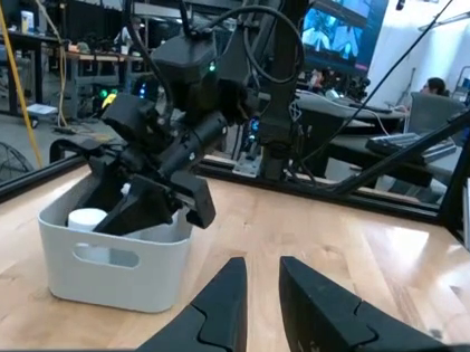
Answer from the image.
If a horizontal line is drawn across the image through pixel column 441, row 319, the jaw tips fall above it.
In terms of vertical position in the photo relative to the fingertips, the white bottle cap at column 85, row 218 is further up.
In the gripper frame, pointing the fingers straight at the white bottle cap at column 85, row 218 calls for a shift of 15 cm to the left and 7 cm down.
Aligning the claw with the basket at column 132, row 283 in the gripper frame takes 10 cm to the left and 12 cm down.
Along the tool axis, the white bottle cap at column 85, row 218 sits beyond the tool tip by 22 cm.
